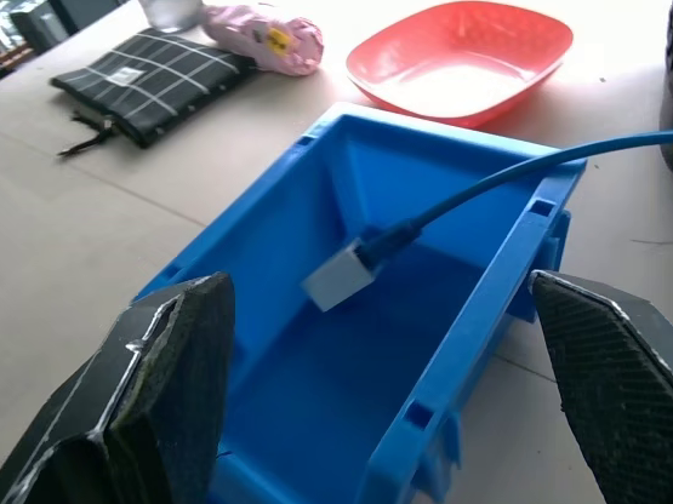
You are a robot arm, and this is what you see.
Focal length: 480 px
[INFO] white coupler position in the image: <337, 276>
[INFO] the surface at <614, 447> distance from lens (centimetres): 7.3
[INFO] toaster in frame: No
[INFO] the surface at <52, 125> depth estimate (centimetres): 56.3
